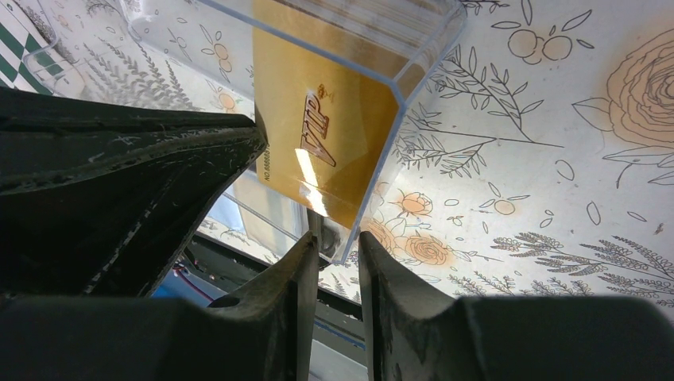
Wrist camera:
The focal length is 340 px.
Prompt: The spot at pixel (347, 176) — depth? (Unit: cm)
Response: 13

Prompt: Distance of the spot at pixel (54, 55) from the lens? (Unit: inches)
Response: 12

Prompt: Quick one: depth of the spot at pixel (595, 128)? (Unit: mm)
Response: 121

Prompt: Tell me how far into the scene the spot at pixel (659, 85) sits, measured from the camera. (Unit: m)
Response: 0.10

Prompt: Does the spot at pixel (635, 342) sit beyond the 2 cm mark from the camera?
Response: Yes

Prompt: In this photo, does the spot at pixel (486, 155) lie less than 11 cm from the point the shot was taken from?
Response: No

